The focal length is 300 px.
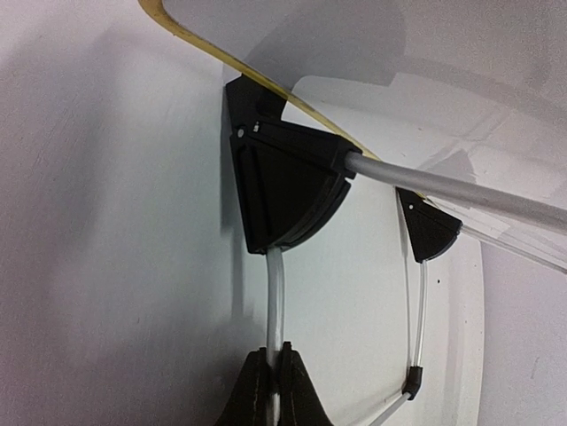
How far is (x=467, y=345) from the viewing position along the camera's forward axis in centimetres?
33.1

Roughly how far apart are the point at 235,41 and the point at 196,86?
0.122 feet

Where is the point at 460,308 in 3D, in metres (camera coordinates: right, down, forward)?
(0.230, 0.126, 0.314)

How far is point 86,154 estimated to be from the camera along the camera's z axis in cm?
7.1

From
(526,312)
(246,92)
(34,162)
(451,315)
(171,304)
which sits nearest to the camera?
(34,162)

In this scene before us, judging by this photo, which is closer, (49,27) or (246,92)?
(49,27)

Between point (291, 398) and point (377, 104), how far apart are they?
82 mm

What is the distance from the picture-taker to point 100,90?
7.6 cm

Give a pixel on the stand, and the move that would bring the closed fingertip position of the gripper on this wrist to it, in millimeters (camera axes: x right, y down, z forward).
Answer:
[275,294], offset (0, -24, 0)

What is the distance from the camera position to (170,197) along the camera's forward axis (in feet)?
0.29

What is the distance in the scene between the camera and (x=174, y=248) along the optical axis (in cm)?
8.5

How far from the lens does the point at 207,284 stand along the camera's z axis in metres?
0.09

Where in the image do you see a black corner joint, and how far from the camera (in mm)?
[283, 190], 87 mm

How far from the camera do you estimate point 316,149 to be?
0.262 ft

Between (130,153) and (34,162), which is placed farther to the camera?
(130,153)

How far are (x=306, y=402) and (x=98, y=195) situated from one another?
7.5 centimetres

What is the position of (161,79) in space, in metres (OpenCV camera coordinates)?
(-0.039, -0.044, 0.093)

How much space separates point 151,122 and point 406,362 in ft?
0.69

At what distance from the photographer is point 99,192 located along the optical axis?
0.07 metres
